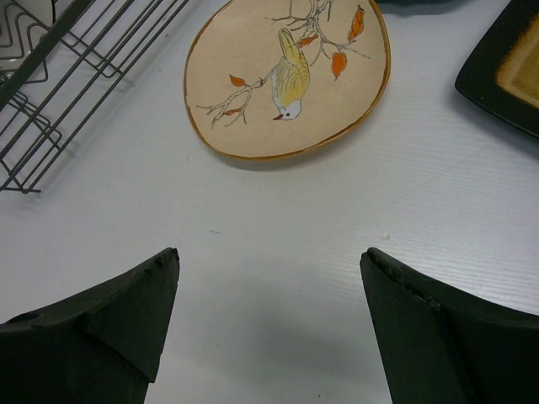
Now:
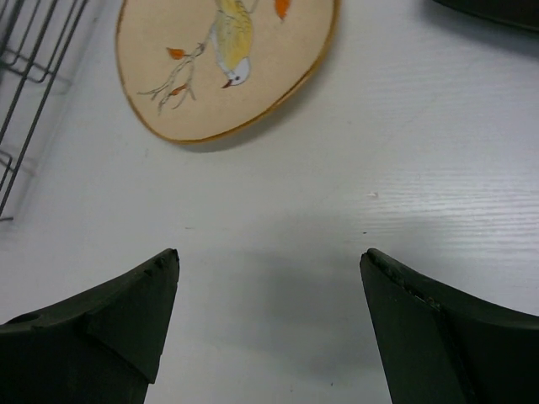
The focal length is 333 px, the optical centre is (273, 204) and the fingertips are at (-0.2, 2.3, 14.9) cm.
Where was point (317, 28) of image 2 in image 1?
[366, 92]
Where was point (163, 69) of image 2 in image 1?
[223, 91]
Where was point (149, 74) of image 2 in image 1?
[209, 92]
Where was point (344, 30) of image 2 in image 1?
[386, 99]
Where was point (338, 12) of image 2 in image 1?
[385, 83]
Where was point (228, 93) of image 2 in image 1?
[277, 125]
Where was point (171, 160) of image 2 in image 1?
[210, 169]
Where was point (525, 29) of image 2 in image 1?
[529, 133]
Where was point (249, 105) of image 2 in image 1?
[294, 139]
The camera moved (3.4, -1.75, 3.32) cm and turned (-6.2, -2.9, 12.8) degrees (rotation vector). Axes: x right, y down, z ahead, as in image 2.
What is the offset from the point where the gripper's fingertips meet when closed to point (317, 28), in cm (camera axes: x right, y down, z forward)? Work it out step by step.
Same point in image 1: (366, 92)
Lens distortion: small
Corrected for the turn = (366, 92) rotated by (6.2, 2.9, -12.8) degrees = (356, 27)
Shift in x = 356 − 317 = 39 px
Pixels from centre = 356 − 273 = 83 px
Depth = (focal length × move right − pixels from centre × move ahead) / shift = (333 × 3.4 − 83 × 3.32) / 39 = (1132.2 − 275.56) / 39 = 856.64 / 39 = 22.0 cm
Right of the camera = (x − centre x) × depth / focal length = (317 − 273) × 22.0 / 333 = 2.9 cm
Down from the camera = (y − centre y) × depth / focal length = (28 − 204) × 22.0 / 333 = -11.6 cm
From the fingertips = (right, down, depth) − fingertips = (2.9, -11.6, 22.0) − (-0.2, 2.3, 14.9) = (3.1, -13.9, 7.1) cm
Would the fingertips close on that exact spot? no
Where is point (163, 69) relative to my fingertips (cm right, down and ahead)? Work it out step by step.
Same point in image 1: (223, 91)
Lens distortion: small
Corrected for the turn = (223, 91) rotated by (6.2, 2.9, -12.8) degrees = (210, 63)
Shift in x = 210 − 163 = 47 px
Pixels from centre = 210 − 273 = -63 px
Depth = (focal length × move right − pixels from centre × move ahead) / shift = (333 × 3.4 − (-63) × 3.32) / 47 = (1132.2 − (-209.16)) / 47 = 1341.36 / 47 = 28.5 cm
Right of the camera ≈ -9.5 cm
Down from the camera ≈ -11.7 cm
From the fingertips = (right, down, depth) − fingertips = (-9.5, -11.7, 28.5) − (-0.2, 2.3, 14.9) = (-9.3, -14.0, 13.6) cm
Would the fingertips close on that exact spot? no
